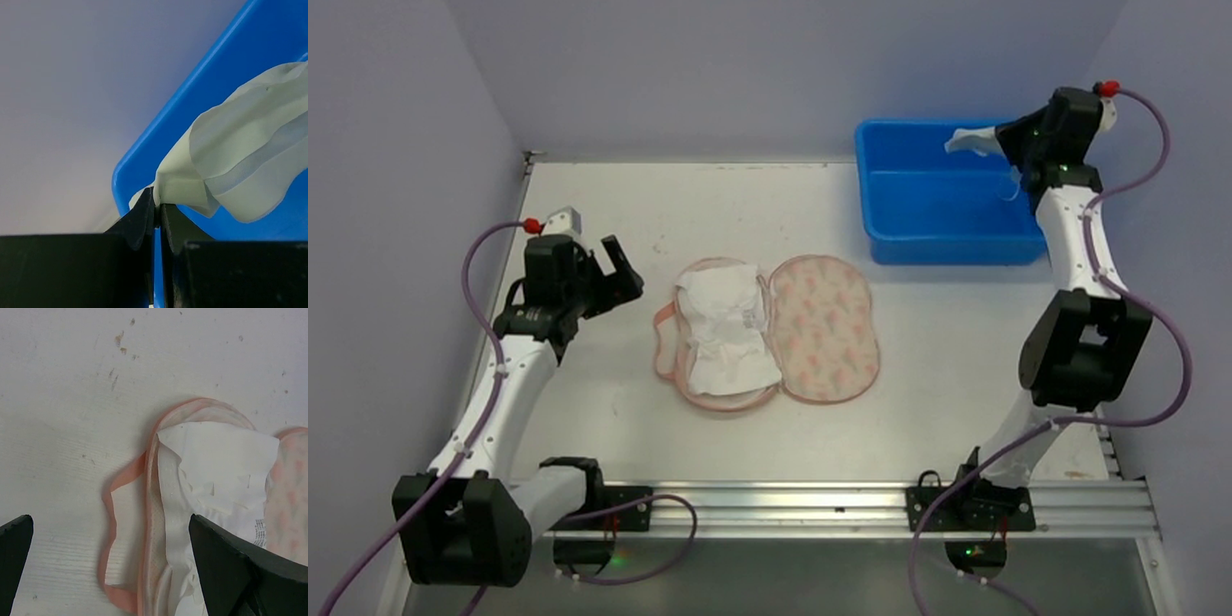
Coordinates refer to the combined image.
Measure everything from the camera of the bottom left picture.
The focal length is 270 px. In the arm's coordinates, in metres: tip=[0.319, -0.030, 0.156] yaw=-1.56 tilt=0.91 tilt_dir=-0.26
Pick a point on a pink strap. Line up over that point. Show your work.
Pink strap: at (110, 548)
Where the gripper would land: (75, 500)
Gap right in the picture ≈ 0.038 m
Gap up in the picture ≈ -0.052 m
Picture right, in the arm's axes = (cos(yaw), sin(yaw)) = (cos(-1.56), sin(-1.56)) = (0.011, -1.000)
Picture up, in the arm's axes = (-sin(yaw), cos(yaw)) = (1.000, 0.011)
Move = gap right × picture right + gap up × picture up = 0.038 × (0.011, -1.000) + (-0.052) × (1.000, 0.011) = (-0.052, -0.039) m
New position = tip + move = (0.319, -0.030) + (-0.052, -0.039) = (0.267, -0.069) m
Length of the move = √((-0.052)² + (-0.039)²) = 0.065 m
Lined up already (within 0.02 m)? 0.065 ≥ 0.02, so no
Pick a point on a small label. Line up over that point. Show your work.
Small label: at (259, 530)
Where the gripper would land: (75, 500)
Gap right in the picture ≈ 0.201 m
Gap up in the picture ≈ -0.034 m
Picture right, in the arm's axes = (cos(yaw), sin(yaw)) = (cos(-1.56), sin(-1.56)) = (0.011, -1.000)
Picture up, in the arm's axes = (-sin(yaw), cos(yaw)) = (1.000, 0.011)
Move = gap right × picture right + gap up × picture up = 0.201 × (0.011, -1.000) + (-0.034) × (1.000, 0.011) = (-0.032, -0.201) m
New position = tip + move = (0.319, -0.030) + (-0.032, -0.201) = (0.287, -0.231) m
Length of the move = √((-0.032)² + (-0.201)²) = 0.204 m
Lined up already (within 0.02 m)? 0.204 ≥ 0.02, so no
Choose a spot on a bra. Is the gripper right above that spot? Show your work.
Bra: at (302, 492)
Where the gripper would land: (75, 500)
Gap right in the picture ≈ 0.347 m
Gap up in the picture ≈ 0.004 m
Picture right, in the arm's axes = (cos(yaw), sin(yaw)) = (cos(-1.56), sin(-1.56)) = (0.011, -1.000)
Picture up, in the arm's axes = (-sin(yaw), cos(yaw)) = (1.000, 0.011)
Move = gap right × picture right + gap up × picture up = 0.347 × (0.011, -1.000) + 0.004 × (1.000, 0.011) = (0.008, -0.347) m
New position = tip + move = (0.319, -0.030) + (0.008, -0.347) = (0.327, -0.377) m
Length of the move = √(0.008² + (-0.347)²) = 0.347 m
Lined up (within 0.02 m)? 0.347 ≥ 0.02, so no
